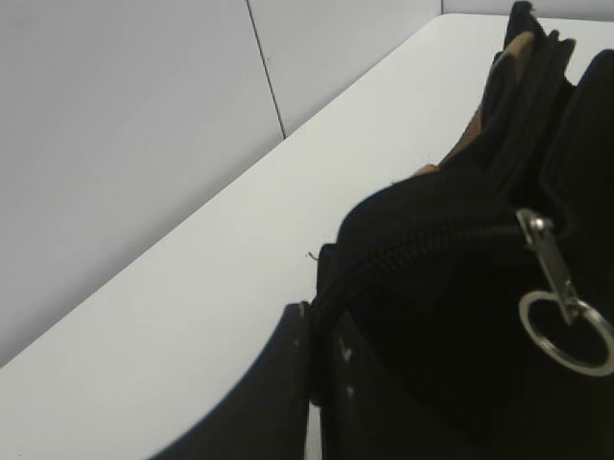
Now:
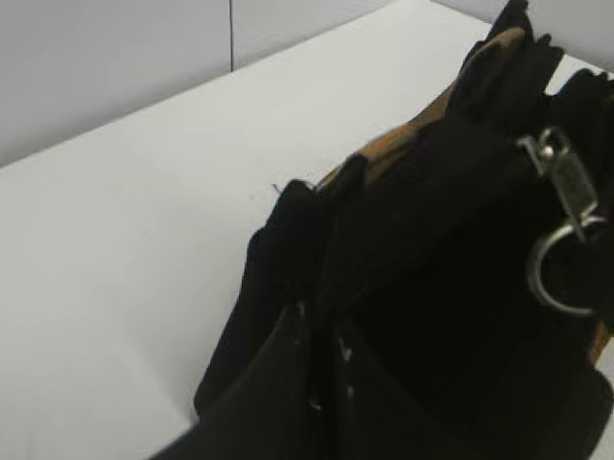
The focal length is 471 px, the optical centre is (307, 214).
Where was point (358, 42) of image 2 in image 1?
[397, 74]
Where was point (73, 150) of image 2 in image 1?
[162, 250]
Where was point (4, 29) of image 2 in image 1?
[85, 162]
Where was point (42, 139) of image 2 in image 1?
[136, 246]
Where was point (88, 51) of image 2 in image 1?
[157, 159]
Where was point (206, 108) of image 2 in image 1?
[268, 179]
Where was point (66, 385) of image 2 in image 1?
out of view
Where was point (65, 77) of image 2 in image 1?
[143, 187]
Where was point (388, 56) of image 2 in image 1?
[429, 77]
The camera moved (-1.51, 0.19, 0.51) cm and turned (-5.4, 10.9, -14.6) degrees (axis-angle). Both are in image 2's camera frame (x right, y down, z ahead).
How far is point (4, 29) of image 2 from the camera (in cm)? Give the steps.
Same point in image 1: (85, 162)
Lens distortion: small
With the camera's turn undone = (85, 162) rotated by (5.4, -10.9, 14.6) degrees = (-12, 33)
Shift in x = -12 - 4 = -16 px
Pixels from centre = -12 - 307 = -319 px
Depth = (focal length * move right - pixels from centre * move ahead) / shift = (471 * (-1.51) - (-319) * 0.51) / (-16) = (-711.21 - (-162.69)) / (-16) = -548.52 / (-16) = 34.3 cm
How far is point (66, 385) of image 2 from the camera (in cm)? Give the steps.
Same point in image 1: out of view, so can't triangulate
Depth: about 23.5 cm
